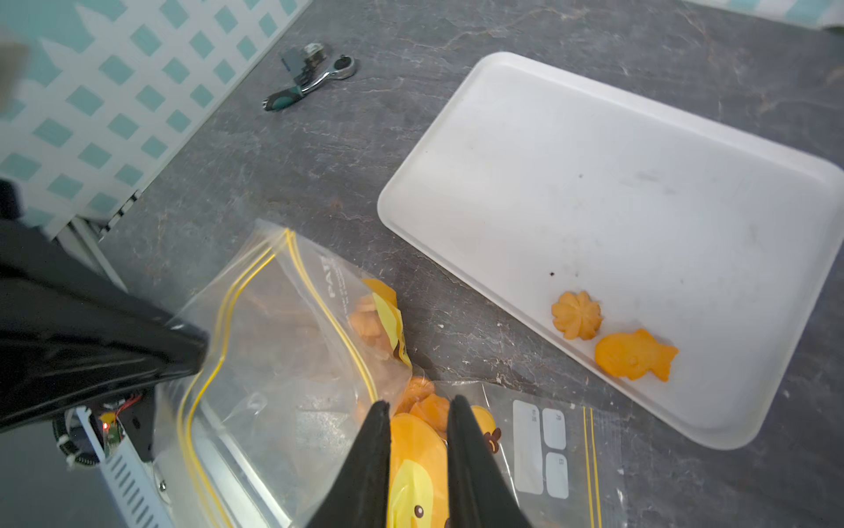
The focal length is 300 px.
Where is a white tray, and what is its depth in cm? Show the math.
Position in the image: (561, 177)
Endpoints: (555, 344), (661, 104)
Size in the image = sqrt((661 - 555)^2 + (344 - 104)^2) = 262 px
Actual size ≈ 27.5 cm
Depth = focal length * actual size / size in the image = 300 * 27.5 / 262 = 31.5 cm
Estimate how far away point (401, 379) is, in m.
0.266
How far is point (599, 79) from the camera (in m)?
0.363
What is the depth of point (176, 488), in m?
0.309
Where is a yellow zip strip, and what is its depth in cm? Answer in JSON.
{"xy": [584, 408], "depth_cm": 26.2}
